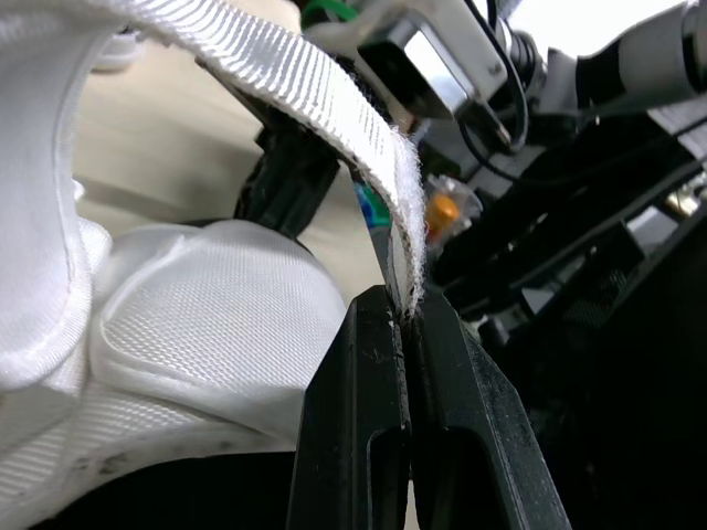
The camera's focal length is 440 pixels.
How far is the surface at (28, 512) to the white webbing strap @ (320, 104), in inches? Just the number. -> 4.0
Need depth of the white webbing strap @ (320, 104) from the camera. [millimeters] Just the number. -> 65
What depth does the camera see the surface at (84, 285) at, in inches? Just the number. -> 3.8
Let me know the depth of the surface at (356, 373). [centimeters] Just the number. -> 6.4
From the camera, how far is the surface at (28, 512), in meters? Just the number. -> 0.089
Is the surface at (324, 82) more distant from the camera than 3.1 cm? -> yep
